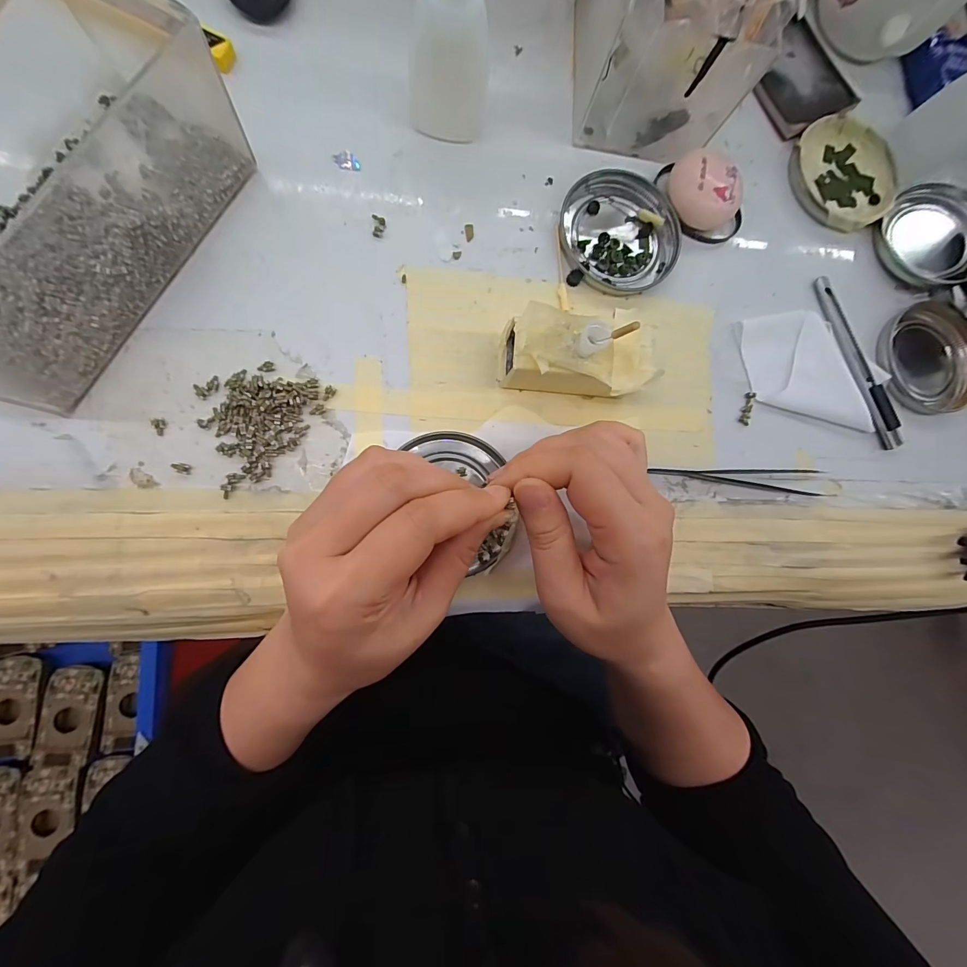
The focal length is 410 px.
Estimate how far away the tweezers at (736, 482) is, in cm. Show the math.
Edge pixels: (648, 471), (817, 474)
True size parallel to the image plane ≈ 11.0 cm
Size in pixels = √((817 − 648)² + (474 − 471)²) = 169 px
Depth = focal length × true size / size in pixels = 410 × 11.0 / 169 = 26.7 cm
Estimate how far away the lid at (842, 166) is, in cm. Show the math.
Edge pixels: (842, 114), (842, 232)
True size parallel to the image plane ≈ 8.5 cm
Size in pixels = 232 − 114 = 118 px
Depth = focal length × true size / size in pixels = 410 × 8.5 / 118 = 29.5 cm
